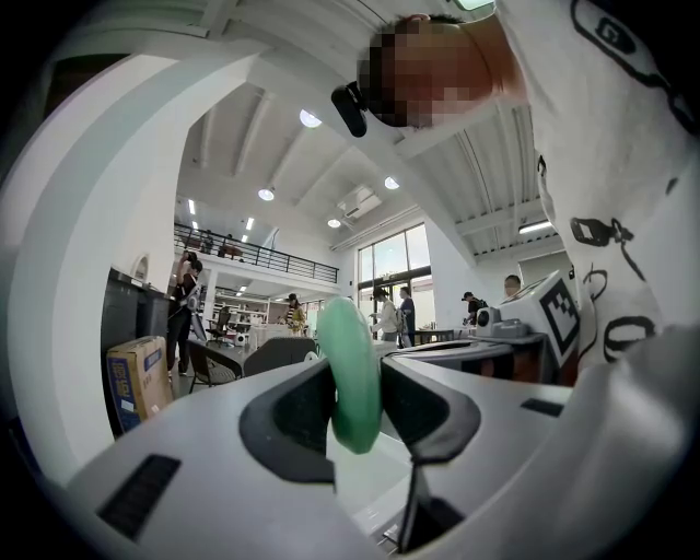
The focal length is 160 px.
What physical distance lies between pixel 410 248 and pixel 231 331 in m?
5.932

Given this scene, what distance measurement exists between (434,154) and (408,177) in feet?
1.430

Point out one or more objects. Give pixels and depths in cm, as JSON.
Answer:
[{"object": "soap", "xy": [350, 372], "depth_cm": 7.9}]

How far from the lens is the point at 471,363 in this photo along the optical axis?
0.098m

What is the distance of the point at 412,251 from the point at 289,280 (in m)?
4.341

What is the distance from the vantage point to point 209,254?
4.277 metres

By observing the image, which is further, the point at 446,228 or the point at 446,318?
the point at 446,318

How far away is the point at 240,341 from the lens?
13.199 feet

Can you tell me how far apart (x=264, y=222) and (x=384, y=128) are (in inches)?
209.96

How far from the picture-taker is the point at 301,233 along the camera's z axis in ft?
20.828

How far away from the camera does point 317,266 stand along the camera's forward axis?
6.680 meters

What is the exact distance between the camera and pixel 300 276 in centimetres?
607.5

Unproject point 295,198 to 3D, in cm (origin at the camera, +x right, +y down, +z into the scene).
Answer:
(-200.7, -281.1, 529.1)

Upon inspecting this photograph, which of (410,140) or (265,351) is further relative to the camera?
(410,140)

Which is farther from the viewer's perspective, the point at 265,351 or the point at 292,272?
the point at 292,272

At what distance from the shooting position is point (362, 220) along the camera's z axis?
592.4cm

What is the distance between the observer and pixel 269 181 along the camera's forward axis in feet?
14.741

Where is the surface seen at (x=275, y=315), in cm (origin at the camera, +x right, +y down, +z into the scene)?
(-281.5, 129.8, 558.5)
